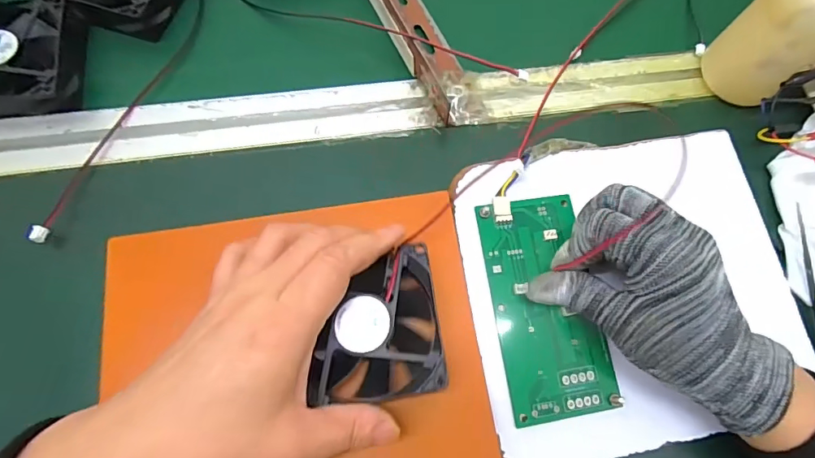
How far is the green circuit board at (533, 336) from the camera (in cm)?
28.1
